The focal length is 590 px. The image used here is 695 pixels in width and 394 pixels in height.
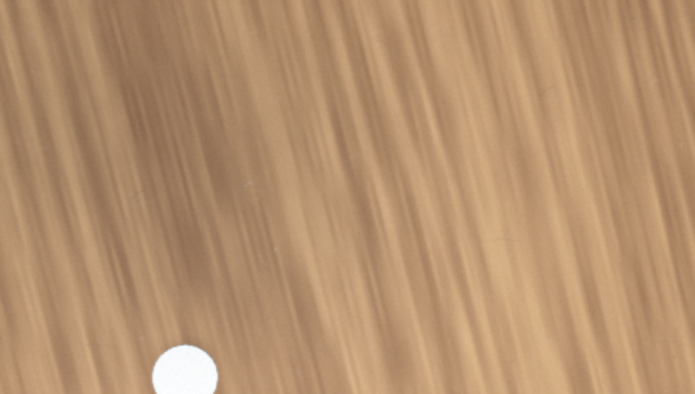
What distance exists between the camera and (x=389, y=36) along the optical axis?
238 mm

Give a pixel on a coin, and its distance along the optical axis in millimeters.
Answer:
[185,376], 232 millimeters

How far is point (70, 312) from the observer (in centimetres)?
22.8

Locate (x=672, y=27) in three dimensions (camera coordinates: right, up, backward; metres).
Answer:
(0.130, 0.068, -0.250)

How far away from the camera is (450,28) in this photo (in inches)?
9.48

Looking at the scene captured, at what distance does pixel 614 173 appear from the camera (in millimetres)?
250

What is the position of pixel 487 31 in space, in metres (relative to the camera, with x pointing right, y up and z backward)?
(0.055, 0.066, -0.242)

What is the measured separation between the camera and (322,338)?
0.784ft

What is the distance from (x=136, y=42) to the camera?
228mm

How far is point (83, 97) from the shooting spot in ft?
0.742

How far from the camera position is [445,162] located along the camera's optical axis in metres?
0.242
